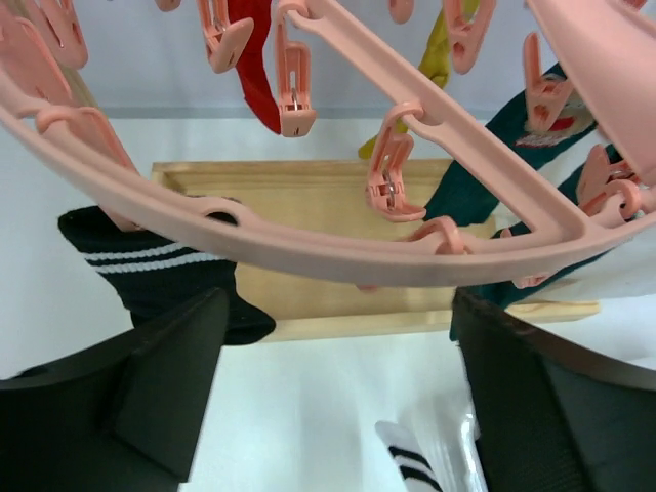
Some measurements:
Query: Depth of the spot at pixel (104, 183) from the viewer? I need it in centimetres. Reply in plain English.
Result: 10.9 centimeters from the camera.
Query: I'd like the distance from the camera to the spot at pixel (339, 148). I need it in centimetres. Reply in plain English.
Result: I'd say 63.1 centimeters.
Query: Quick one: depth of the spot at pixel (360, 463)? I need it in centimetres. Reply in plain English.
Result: 45.8 centimeters or so.
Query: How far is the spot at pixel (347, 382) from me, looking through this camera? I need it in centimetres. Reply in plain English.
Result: 49.2 centimeters or so.
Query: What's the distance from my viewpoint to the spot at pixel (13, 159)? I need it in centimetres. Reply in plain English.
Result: The depth is 56.9 centimeters.
